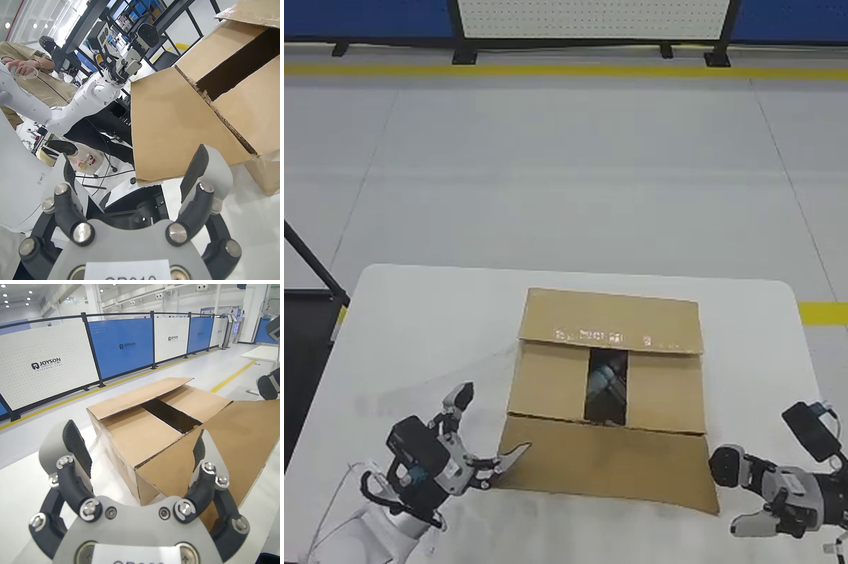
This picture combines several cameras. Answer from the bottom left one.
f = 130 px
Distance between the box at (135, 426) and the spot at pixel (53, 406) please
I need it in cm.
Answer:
230.5 centimeters
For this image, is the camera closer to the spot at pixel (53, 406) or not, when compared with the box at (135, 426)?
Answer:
No
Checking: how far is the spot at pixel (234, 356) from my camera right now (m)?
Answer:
3.757 meters
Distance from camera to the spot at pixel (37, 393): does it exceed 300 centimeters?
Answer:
No
